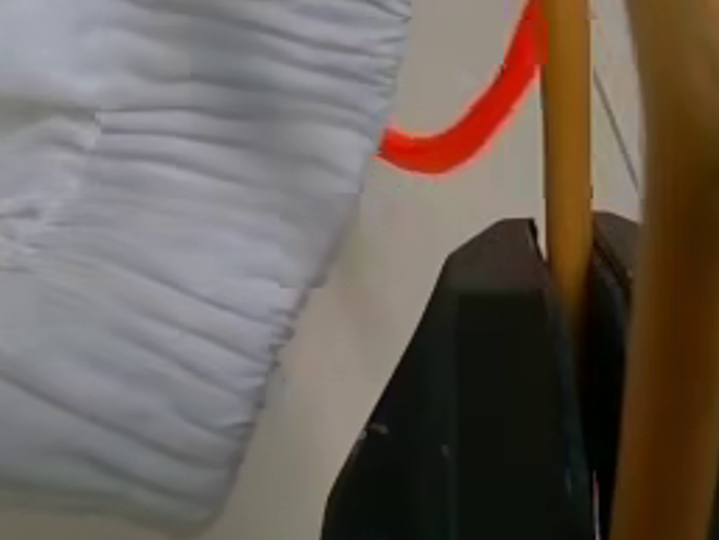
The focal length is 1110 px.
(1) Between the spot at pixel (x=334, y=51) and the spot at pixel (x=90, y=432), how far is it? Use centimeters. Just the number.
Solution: 3.7
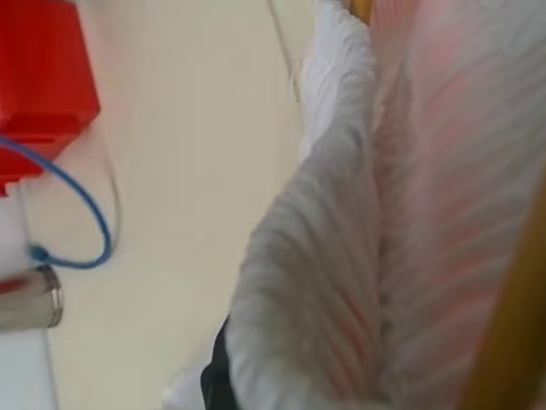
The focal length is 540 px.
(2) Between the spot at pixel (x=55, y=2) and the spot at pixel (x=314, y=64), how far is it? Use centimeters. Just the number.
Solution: 32.0
